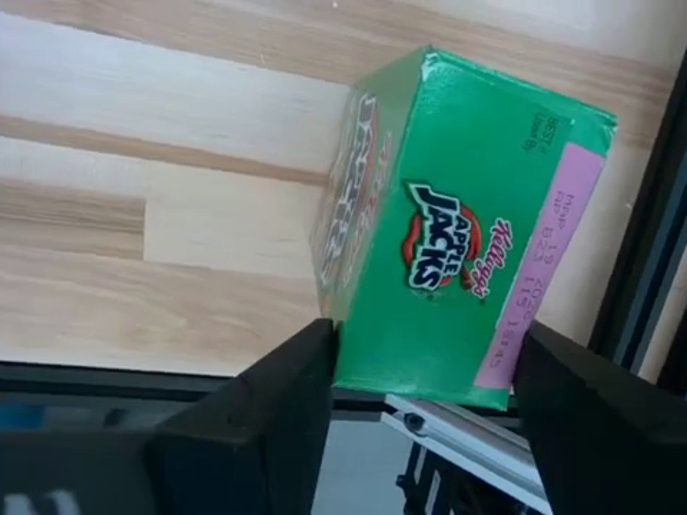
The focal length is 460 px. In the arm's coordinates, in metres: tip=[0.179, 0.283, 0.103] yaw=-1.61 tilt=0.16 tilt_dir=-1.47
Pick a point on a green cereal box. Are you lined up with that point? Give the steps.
Green cereal box: pixel (471, 159)
Going straight down, the gripper lands at: (419, 339)
Offset right in the image ≈ 0.005 m
Offset up in the image ≈ 0.043 m
Image right, in the arm's axes = (cos(yaw), sin(yaw)) = (cos(-1.61), sin(-1.61)) = (-0.039, -0.999)
Image up, in the arm's axes = (-sin(yaw), cos(yaw)) = (0.999, -0.039)
Move = offset right × image right + offset up × image up = 0.005 × (-0.039, -0.999) + 0.043 × (0.999, -0.039) = (0.043, -0.007) m
Goal = tip + move = (0.179, 0.283) + (0.043, -0.007) = (0.222, 0.276) m
Length of the move = √(0.043² + (-0.007)²) = 0.044 m
Lined up (within 0.02 m)? 0.044 ≥ 0.02, so no
